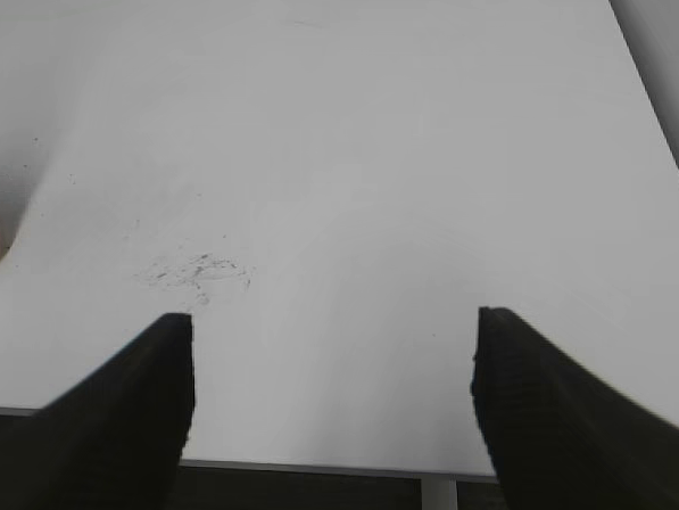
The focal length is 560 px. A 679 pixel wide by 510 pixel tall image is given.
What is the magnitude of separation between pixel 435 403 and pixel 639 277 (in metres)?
0.181

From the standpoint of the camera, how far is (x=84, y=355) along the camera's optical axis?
1.227ft

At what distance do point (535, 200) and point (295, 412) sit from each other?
24.9 centimetres

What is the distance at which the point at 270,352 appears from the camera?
375 millimetres

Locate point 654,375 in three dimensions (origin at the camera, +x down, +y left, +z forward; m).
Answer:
(0.077, -0.203, 0.365)

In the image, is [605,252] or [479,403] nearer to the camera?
[479,403]

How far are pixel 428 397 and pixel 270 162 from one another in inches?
9.17

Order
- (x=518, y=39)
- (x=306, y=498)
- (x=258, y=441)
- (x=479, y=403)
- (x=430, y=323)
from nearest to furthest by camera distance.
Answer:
(x=479, y=403) → (x=258, y=441) → (x=430, y=323) → (x=518, y=39) → (x=306, y=498)

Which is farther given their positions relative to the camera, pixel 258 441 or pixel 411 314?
pixel 411 314

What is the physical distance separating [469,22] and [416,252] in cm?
29.7

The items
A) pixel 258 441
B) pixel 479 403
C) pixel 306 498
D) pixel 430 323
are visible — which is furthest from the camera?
pixel 306 498

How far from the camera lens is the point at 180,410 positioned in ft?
0.361

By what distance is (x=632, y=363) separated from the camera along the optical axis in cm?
36.9

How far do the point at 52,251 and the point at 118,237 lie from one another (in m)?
0.047

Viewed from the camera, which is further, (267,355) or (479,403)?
(267,355)

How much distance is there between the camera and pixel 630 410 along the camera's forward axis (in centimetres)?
8.1

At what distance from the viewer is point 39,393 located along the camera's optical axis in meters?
0.360

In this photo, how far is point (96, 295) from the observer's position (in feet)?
1.310

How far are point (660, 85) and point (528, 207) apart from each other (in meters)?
0.229

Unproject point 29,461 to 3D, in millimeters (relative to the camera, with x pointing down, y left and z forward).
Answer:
(25, 38, 70)

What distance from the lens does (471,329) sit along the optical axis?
0.383 meters

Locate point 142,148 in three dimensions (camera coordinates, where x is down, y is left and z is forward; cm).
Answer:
(-9.1, 16.9, 47.9)

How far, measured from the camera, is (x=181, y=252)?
0.419m
